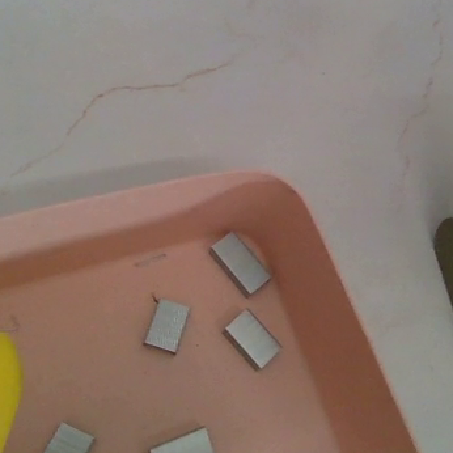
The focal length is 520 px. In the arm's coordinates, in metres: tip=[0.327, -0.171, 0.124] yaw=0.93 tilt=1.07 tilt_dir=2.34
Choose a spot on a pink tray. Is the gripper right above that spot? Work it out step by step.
Pink tray: pixel (67, 276)
Going straight down, the gripper lands at: (194, 430)
Gap right in the picture: about -0.052 m
Gap up in the picture: about 0.051 m
Picture right, in the arm's axes = (cos(yaw), sin(yaw)) = (cos(0.93), sin(0.93)) = (0.598, 0.802)
Picture up, in the arm's axes = (-sin(yaw), cos(yaw)) = (-0.802, 0.598)
Move = gap right * picture right + gap up * picture up = -0.052 * (0.598, 0.802) + 0.051 * (-0.802, 0.598) = (-0.072, -0.011) m
New position = tip + move = (0.327, -0.171) + (-0.072, -0.011) = (0.255, -0.182) m
Length of the move = sqrt((-0.072)^2 + (-0.011)^2) = 0.073 m
Lined up (within 0.02 m)? 0.073 >= 0.02, so no
